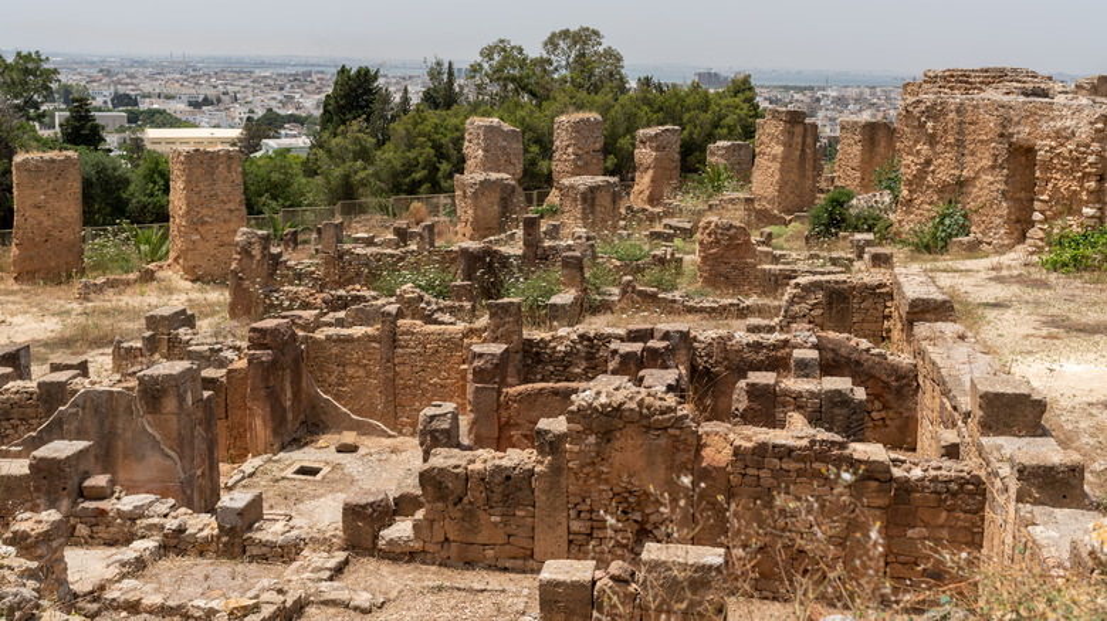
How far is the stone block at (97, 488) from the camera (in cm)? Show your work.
Edge pixels: (80, 486), (115, 486)
Physical size ≈ 30.1 cm
Apparent size = 115 - 80 = 35 px
Focal length ≈ 1110 px
Distance = focal length * physical size / apparent size = 1110 * 30.1 / 35 = 954.6 cm
